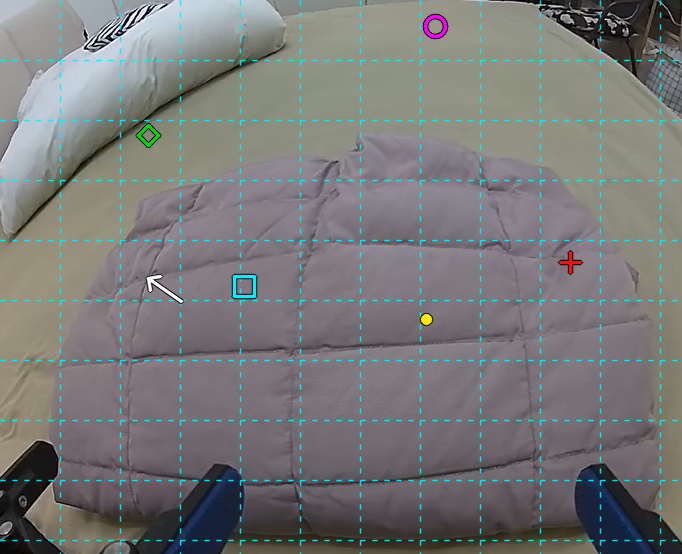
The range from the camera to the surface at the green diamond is 767 mm.
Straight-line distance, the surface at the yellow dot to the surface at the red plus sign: 126 mm.
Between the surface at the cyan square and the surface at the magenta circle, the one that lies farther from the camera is the surface at the magenta circle.
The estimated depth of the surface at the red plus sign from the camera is 269 mm.
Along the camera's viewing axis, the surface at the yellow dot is 249 mm out.
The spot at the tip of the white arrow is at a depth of 314 mm.
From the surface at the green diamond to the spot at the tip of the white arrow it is 606 mm.
